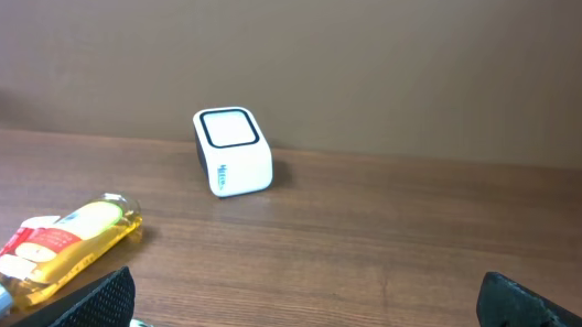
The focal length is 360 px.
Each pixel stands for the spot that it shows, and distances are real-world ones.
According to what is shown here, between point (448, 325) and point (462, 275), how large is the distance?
0.236 ft

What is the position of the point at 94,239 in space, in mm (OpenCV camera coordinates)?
(-190, 74, 354)

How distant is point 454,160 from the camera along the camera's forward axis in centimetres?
60.8

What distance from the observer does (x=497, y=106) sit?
0.554 metres

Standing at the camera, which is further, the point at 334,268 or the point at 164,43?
the point at 164,43

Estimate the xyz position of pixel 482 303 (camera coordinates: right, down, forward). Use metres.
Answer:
(0.050, 0.037, 0.091)

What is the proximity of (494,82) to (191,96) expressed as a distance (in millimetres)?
492

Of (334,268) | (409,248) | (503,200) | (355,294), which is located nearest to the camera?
(355,294)

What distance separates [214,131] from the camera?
497 mm

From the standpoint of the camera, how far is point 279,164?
0.581 meters

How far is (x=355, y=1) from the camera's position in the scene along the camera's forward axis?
1.679 feet

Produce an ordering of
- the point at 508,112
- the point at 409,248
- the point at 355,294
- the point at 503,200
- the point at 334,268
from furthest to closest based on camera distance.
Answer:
the point at 508,112
the point at 503,200
the point at 409,248
the point at 334,268
the point at 355,294

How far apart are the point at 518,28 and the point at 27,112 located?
839mm

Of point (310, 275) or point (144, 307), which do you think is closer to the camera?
point (144, 307)

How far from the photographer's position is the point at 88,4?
1.850 feet

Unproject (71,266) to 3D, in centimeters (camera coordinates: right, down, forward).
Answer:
(-20.0, 9.4, 33.4)

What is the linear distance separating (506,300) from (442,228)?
0.382 m

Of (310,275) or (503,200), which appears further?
(503,200)

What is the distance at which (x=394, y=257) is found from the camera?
38.5 cm

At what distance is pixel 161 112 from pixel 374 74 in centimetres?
37.1

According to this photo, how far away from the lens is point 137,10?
22.00 inches

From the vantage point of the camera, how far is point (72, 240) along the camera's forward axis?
1.113 feet

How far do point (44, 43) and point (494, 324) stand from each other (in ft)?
2.400
